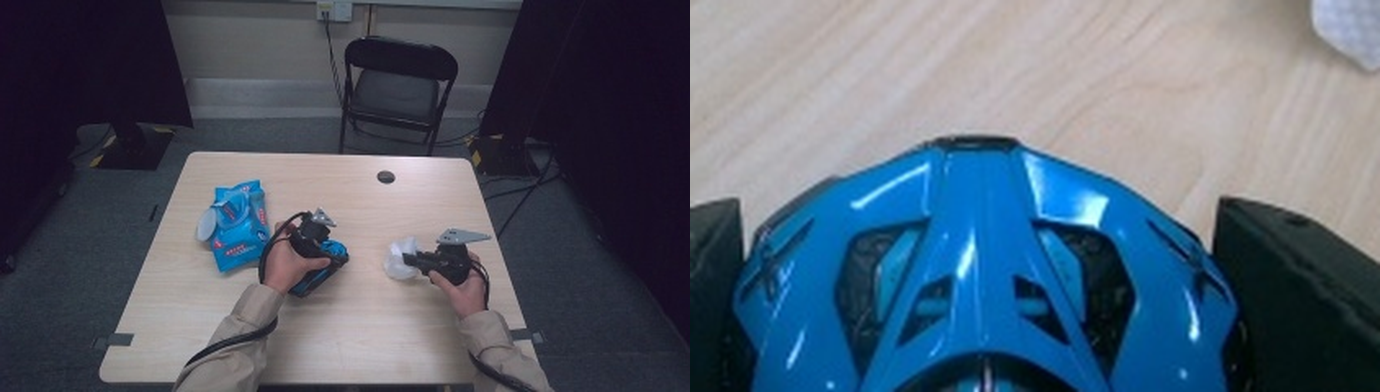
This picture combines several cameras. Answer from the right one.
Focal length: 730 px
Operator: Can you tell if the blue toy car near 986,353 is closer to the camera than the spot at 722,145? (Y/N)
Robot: Y
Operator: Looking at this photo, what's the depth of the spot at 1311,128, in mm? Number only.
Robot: 179
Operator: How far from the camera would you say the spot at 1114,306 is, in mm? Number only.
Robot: 83
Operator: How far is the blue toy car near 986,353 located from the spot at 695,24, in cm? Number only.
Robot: 11.7
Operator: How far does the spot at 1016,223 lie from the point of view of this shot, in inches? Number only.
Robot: 3.4
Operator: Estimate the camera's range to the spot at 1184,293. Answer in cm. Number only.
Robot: 8.6
